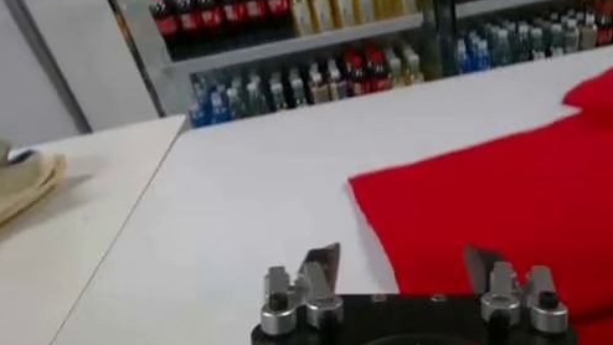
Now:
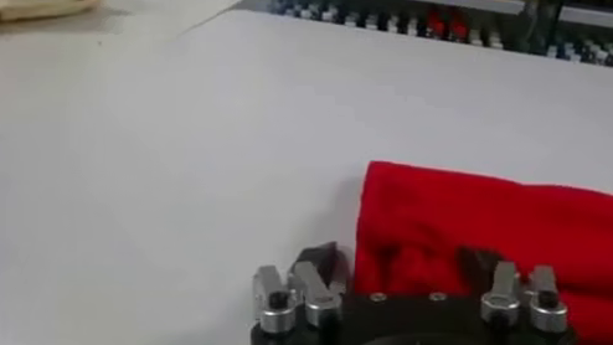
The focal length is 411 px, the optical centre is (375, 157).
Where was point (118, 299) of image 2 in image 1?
out of view
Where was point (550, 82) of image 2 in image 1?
[478, 100]
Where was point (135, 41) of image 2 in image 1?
[118, 202]
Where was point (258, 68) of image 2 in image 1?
[240, 186]
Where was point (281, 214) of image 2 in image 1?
hidden
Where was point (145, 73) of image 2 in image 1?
[147, 231]
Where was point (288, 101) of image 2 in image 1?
[282, 207]
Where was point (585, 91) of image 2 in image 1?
[507, 97]
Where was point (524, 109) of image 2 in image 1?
[468, 136]
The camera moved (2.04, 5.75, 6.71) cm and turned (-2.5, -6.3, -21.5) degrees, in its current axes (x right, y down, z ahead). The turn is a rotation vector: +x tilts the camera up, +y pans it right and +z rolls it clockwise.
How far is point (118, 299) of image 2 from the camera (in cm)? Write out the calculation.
Match in image 1: out of view, so can't triangulate
Estimated depth ≈ 20.1 cm
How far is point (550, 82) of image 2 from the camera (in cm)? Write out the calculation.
Match in image 1: (478, 100)
Lens distortion: small
Corrected for the turn = (478, 100) rotated by (2.5, 6.3, 21.5) degrees = (545, 132)
Disparity in y = 132 − 82 = 50 px
Pixels from centre = 132 − 157 = -25 px
Depth = (focal length × move down − pixels from centre × move ahead) ÷ disparity = (411 × 5.75 − (-25) × 6.71) ÷ 50 = (2363.25 − (-167.75)) ÷ 50 = 2531 ÷ 50 = 50.6 cm
